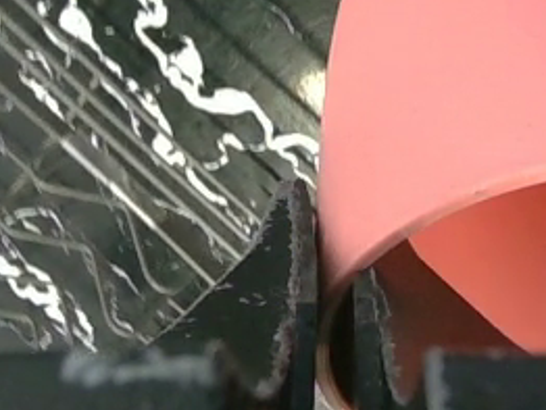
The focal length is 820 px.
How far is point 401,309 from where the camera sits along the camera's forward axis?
92 millimetres

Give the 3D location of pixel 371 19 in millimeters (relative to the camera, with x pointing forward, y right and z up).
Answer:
(138, 17, 32)

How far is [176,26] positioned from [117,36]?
32 millimetres

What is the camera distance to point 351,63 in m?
0.14

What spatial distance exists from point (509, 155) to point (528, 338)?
7.3 centimetres

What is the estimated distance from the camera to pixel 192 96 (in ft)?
1.33

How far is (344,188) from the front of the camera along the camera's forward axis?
4.48 inches

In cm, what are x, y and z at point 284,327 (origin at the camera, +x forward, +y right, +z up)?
(8.8, 0.1, -1.3)

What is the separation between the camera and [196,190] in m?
0.43

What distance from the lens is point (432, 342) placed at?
0.270 ft

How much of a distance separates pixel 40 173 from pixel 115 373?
43.1 centimetres

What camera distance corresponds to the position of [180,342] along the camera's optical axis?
8.4 centimetres

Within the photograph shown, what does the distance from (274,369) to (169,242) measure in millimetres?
373

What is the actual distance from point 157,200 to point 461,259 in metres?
0.29

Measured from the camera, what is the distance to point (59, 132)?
0.44 meters

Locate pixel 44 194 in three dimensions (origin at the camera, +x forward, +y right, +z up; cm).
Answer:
(45.8, -12.3, 0.7)

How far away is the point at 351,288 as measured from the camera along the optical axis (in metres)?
0.10
